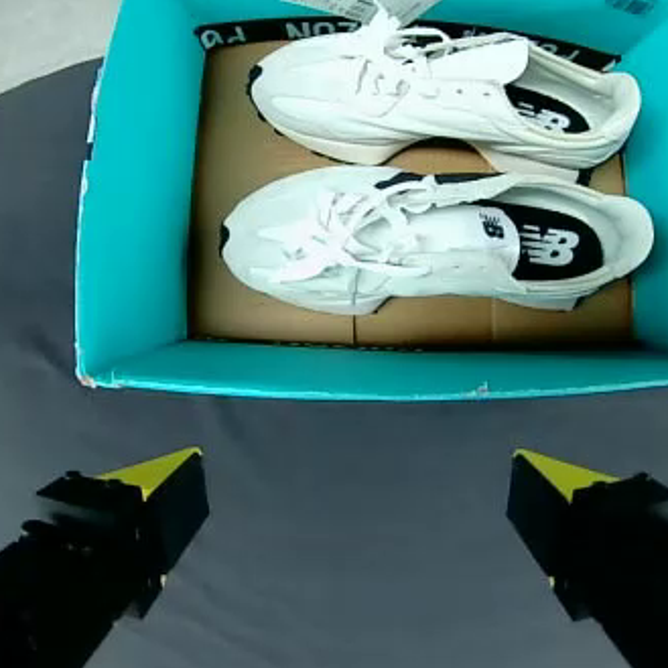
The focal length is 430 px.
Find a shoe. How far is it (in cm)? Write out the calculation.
Location: (336, 240)
Edge pixels: (437, 175), (437, 293)
Size in pixels = 293 - 175 = 118 px
Real size: about 7.1 cm
Depth = focal length * real size / size in pixels = 430 * 7.1 / 118 = 25.9 cm
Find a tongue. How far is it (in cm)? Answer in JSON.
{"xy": [498, 61], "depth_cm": 21.7}
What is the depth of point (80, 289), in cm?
18.6
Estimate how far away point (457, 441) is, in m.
0.344
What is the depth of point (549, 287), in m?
0.248
